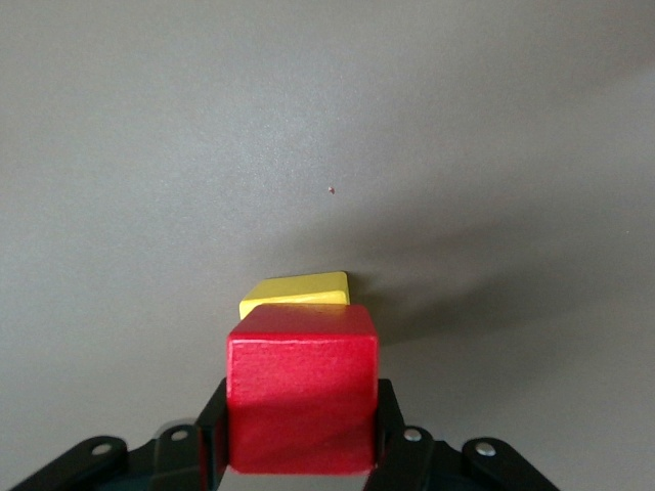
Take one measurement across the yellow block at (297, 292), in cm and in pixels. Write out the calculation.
Physical size ≈ 5.3 cm
Endpoints: (241, 301), (348, 285)
Size in pixels = √((348 − 241)² + (301 − 285)²) = 108 px
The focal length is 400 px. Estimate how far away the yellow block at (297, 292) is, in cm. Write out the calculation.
Distance from the camera = focal length × physical size ÷ size in pixels = 400 × 5.3 ÷ 108 = 19.6 cm
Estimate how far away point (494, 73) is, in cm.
20.7
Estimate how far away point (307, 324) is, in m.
0.147
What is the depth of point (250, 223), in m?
0.221
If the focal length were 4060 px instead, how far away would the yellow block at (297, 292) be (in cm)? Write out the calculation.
Distance from the camera = focal length × physical size ÷ size in pixels = 4060 × 5.3 ÷ 108 = 199.2 cm
